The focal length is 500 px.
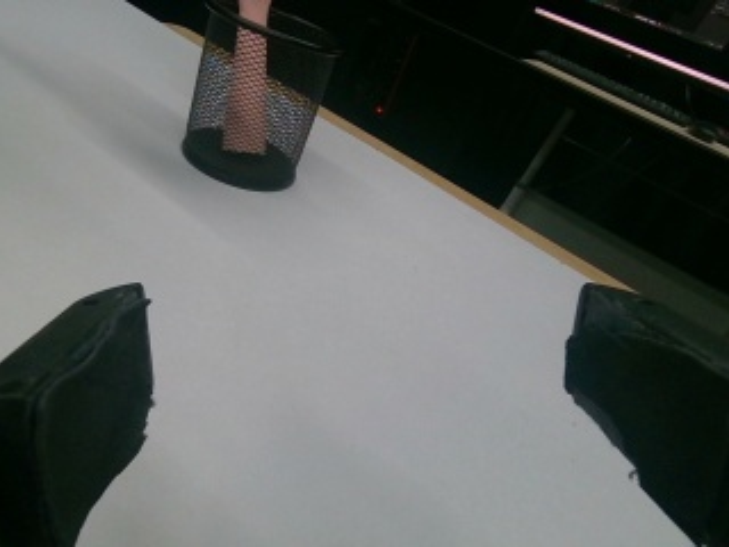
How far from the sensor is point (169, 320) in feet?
0.666

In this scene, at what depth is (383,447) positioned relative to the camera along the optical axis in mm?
196

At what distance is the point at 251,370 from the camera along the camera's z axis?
0.657 feet

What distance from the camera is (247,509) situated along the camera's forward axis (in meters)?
0.154

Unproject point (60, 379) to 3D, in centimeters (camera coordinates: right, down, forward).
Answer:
(-3.8, 1.3, 5.9)

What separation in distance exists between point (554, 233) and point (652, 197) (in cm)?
29.4

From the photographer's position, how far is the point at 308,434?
187 millimetres

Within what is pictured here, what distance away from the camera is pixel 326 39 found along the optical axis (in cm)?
32.3

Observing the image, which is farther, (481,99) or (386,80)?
(386,80)

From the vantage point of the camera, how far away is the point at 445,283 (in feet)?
1.066

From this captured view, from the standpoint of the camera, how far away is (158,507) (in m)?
0.143

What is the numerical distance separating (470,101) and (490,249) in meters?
1.475

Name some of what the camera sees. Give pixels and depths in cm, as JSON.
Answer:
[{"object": "cup", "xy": [256, 96], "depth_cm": 29.3}]

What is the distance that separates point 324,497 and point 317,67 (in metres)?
0.238

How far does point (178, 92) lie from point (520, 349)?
34.4cm

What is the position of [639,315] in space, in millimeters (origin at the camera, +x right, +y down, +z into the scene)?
(42, 7, 81)

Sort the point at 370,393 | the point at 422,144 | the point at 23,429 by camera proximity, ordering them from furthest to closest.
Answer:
the point at 422,144
the point at 370,393
the point at 23,429

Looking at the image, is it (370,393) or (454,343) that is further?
(454,343)
